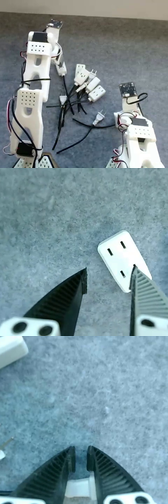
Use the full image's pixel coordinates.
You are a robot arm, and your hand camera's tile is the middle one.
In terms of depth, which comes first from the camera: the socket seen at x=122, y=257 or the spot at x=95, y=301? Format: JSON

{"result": "socket seen at x=122, y=257"}

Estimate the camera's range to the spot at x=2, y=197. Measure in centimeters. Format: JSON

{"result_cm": 14.5}

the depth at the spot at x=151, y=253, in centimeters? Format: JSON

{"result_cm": 14.5}

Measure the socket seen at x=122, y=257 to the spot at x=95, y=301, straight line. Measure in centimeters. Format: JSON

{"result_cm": 5.8}

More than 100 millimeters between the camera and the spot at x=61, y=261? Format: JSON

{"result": true}

